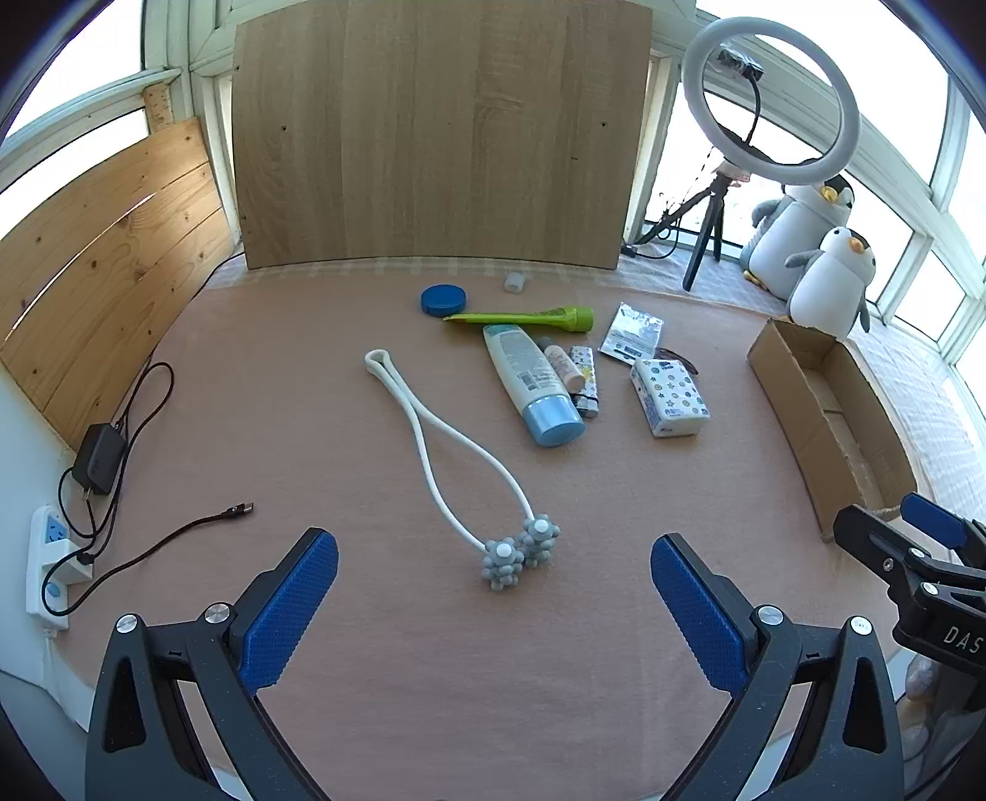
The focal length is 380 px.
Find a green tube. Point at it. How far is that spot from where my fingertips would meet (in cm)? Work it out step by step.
Where the fingertips would meet: at (494, 518), depth ≈ 13.1 cm
Green tube: at (570, 318), depth ≈ 37.1 cm
Forward = object depth − fingertip depth = 37.1 − 13.1 = 24.0 cm
Right of the fingertips ≈ 7.7 cm
Down from the fingertips ≈ -13.8 cm
Straight-line distance = √(forward² + right² + down²) = √(24.0² + 7.7² + (-13.8)²) = 28.7 cm
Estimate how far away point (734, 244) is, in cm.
59.7
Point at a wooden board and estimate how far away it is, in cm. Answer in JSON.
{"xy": [392, 126], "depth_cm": 35.3}
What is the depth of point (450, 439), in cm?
30.1
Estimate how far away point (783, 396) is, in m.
0.330
